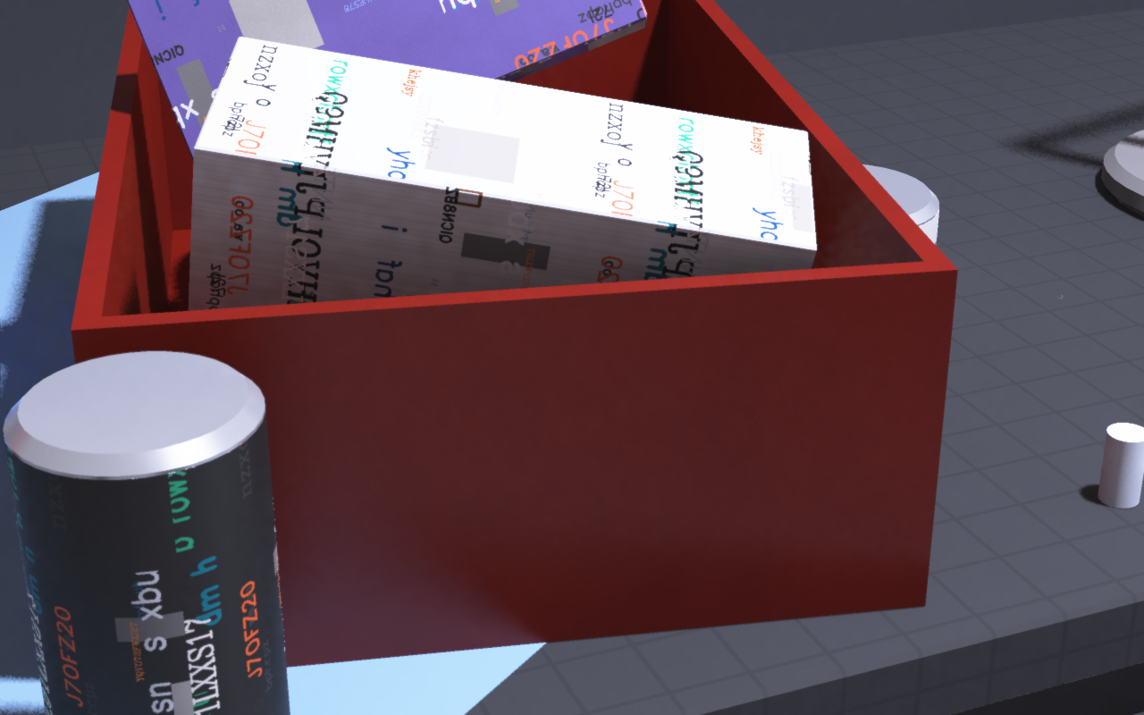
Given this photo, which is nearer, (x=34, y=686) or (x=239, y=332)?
(x=239, y=332)

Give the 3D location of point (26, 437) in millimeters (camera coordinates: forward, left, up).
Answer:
(461, 135, -20)

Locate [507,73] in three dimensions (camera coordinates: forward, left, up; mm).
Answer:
(677, 24, 103)

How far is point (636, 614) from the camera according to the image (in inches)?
23.37

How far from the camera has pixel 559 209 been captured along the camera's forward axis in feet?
1.85

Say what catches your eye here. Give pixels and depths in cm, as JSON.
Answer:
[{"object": "cap", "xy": [1122, 466], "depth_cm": 66.1}]

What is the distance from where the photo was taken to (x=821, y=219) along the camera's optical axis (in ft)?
2.19

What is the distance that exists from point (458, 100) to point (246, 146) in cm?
7.5

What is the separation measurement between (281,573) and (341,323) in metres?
0.09

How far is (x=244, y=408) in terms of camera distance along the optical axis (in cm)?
47.4

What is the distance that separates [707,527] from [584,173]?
0.385ft

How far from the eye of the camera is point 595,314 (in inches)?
21.48

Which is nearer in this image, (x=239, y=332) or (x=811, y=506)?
(x=239, y=332)

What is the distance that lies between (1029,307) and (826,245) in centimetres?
19.9

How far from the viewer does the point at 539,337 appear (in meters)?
0.55

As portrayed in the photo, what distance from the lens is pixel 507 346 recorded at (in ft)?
1.79

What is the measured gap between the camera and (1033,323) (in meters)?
0.81
